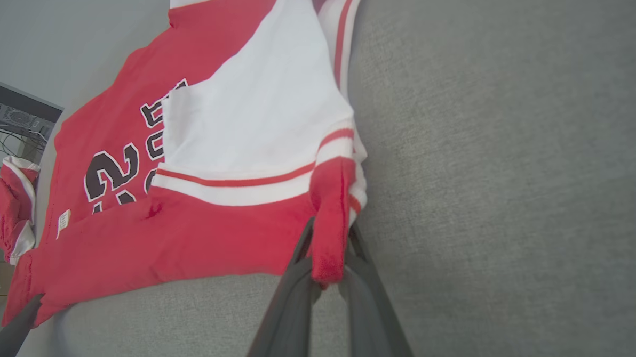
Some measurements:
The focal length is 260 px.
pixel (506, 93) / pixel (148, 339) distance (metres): 0.25
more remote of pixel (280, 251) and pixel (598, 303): pixel (280, 251)
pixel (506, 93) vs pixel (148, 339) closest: pixel (506, 93)
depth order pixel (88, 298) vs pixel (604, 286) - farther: pixel (88, 298)
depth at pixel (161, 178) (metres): 0.17
